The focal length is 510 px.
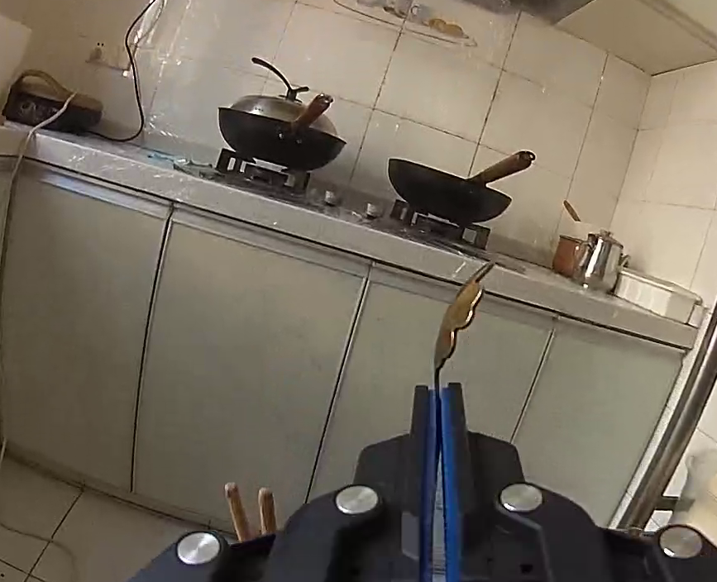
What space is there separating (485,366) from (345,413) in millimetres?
297

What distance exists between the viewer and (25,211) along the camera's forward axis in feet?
2.917

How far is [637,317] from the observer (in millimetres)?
996

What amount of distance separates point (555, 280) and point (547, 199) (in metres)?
0.543

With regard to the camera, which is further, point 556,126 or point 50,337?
point 556,126

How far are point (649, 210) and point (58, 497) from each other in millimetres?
1766

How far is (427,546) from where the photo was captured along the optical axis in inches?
3.00

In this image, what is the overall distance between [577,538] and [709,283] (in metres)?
1.227

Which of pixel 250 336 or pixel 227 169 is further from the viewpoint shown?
pixel 227 169

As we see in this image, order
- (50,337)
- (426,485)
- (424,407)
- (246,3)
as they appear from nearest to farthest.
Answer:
(426,485)
(424,407)
(50,337)
(246,3)

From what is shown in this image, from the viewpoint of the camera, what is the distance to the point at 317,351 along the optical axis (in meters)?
0.977

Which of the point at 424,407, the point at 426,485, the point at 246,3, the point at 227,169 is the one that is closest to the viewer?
the point at 426,485

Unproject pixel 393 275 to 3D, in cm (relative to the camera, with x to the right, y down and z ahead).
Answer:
(6.5, -2.8, 95.5)

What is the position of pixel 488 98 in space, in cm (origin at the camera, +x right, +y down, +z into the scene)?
(38.1, -58.4, 143.3)

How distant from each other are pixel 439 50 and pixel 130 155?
950 millimetres

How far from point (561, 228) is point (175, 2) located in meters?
1.417

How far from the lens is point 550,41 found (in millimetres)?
1397

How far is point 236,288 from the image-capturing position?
94.5cm

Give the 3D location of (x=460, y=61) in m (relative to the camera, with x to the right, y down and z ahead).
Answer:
(0.290, -0.692, 1.406)

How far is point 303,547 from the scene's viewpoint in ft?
0.233

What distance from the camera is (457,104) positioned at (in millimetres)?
1434

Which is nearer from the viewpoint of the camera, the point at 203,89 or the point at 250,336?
the point at 250,336

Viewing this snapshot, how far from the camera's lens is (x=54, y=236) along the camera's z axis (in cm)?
90.5
